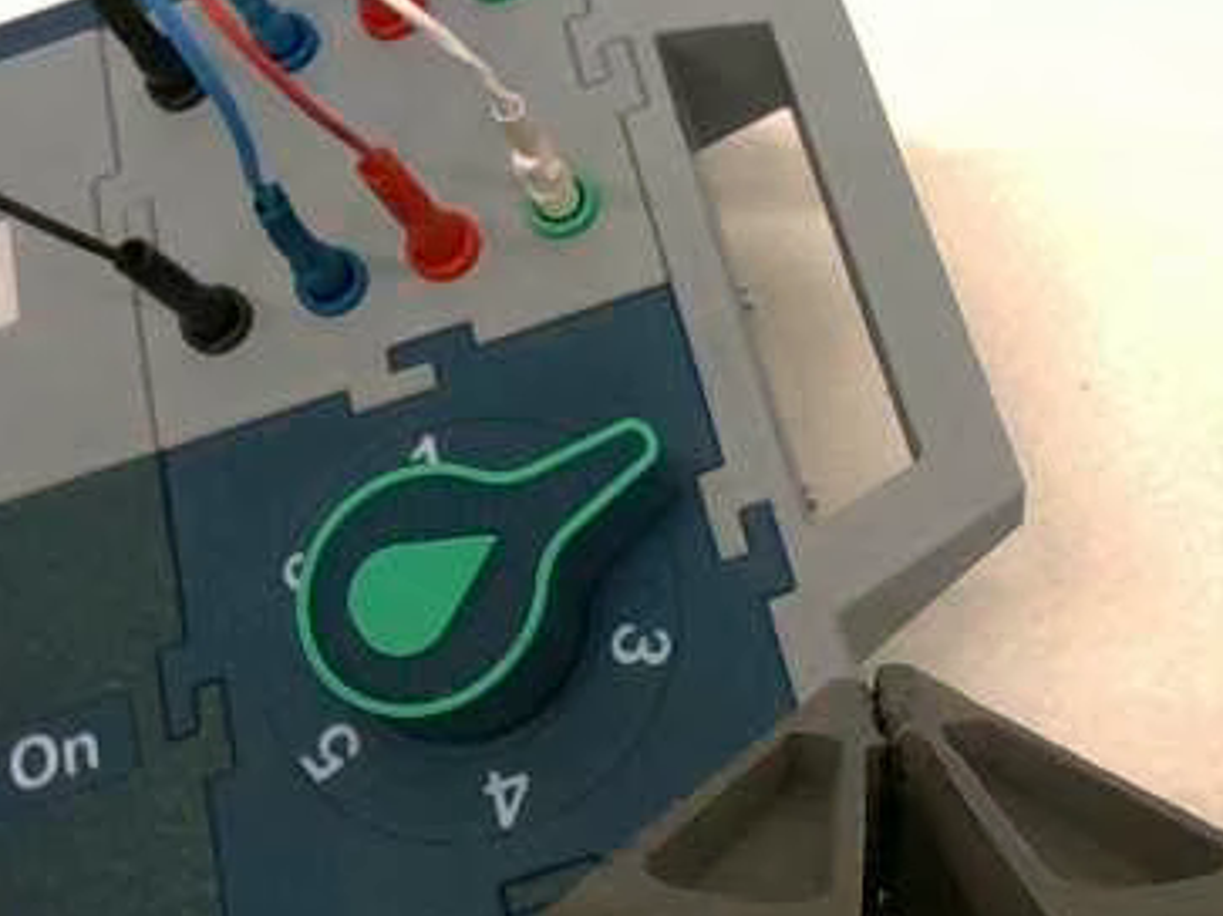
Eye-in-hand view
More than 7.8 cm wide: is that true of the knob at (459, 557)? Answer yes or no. No.
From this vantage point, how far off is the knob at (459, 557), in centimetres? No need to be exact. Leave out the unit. 23
